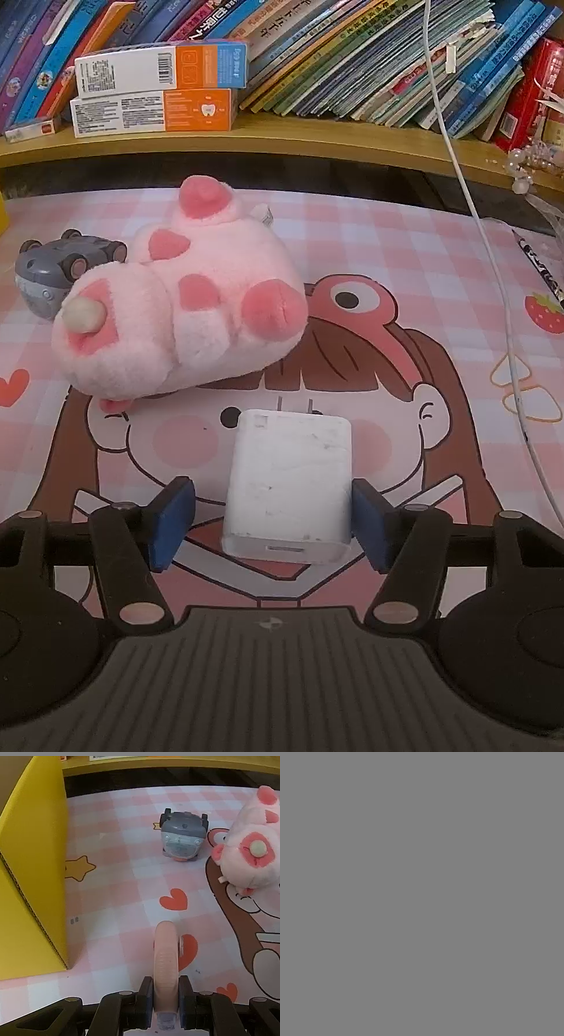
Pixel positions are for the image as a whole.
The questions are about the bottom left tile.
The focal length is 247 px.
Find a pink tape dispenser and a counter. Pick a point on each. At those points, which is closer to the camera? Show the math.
Pink tape dispenser: at (165, 958), depth: about 15.0 cm
Counter: at (118, 879), depth: about 22.2 cm
Compare the depths: 15.0 < 22.2
Closer: pink tape dispenser
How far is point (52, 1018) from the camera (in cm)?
8.0
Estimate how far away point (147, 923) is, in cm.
19.9
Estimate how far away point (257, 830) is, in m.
0.185
